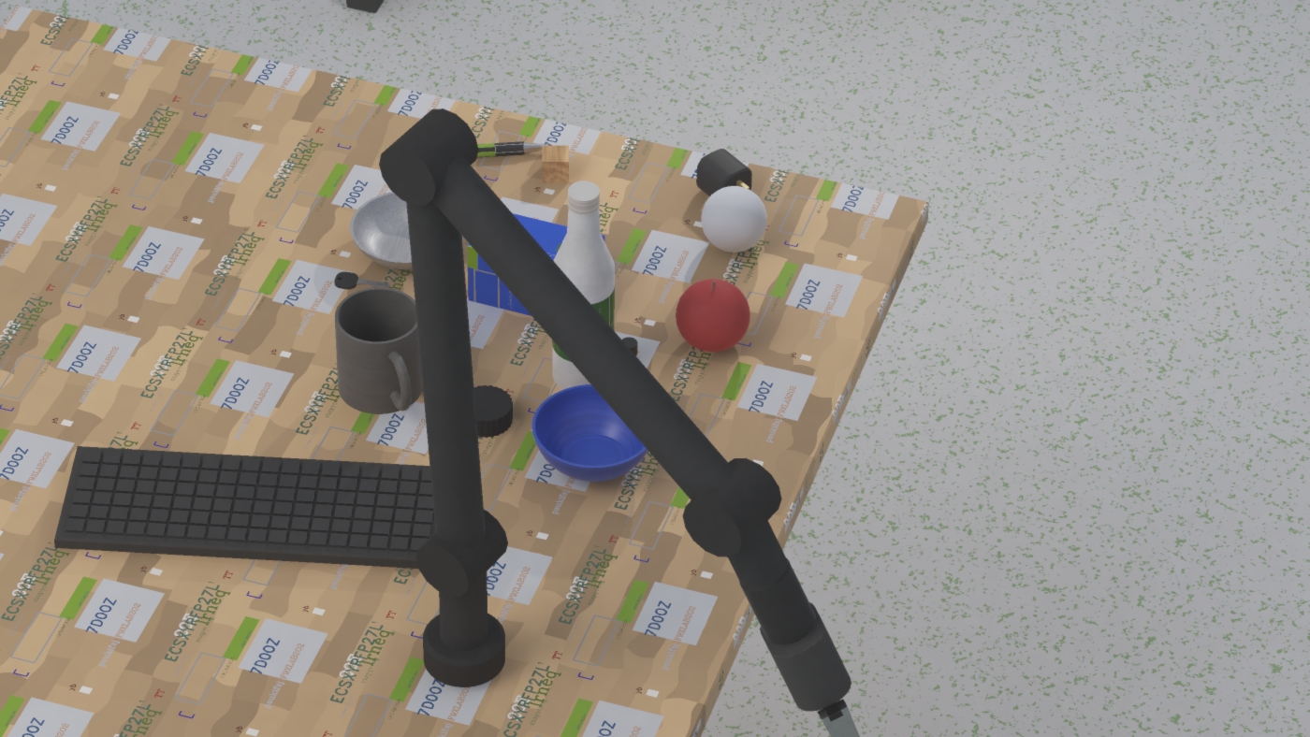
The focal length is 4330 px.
How far off is the bowl near (585,436) from whoever took this picture in m? Digits only.

4.16

Is the plug near (721,172) at less than 2.7 metres from the camera? (yes/no)

no

distance camera the key near (354,281)
Answer in m. Digits only.

4.33

Taking depth into account, what's the distance between the plug near (721,172) and the spot at pixel (1014,529) in m? Digits only.

0.79

Who is nearer to the camera, the spot at pixel (1014,529) or the spot at pixel (312,446)?

spot at pixel (312,446)

